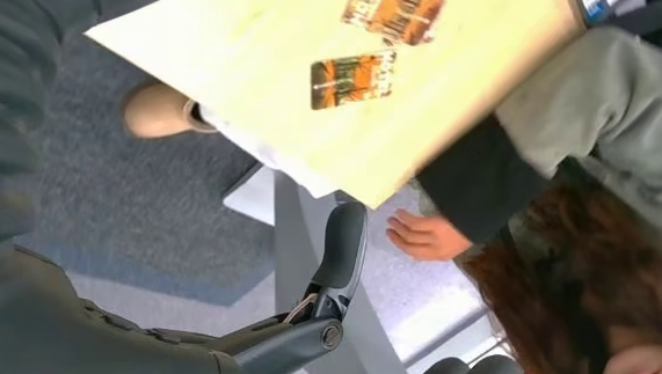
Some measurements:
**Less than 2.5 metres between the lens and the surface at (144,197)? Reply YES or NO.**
YES

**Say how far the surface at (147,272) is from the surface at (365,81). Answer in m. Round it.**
1.40

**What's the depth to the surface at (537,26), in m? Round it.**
0.51

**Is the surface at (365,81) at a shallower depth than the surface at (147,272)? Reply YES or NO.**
YES

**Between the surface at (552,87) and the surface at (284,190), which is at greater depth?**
surface at (284,190)

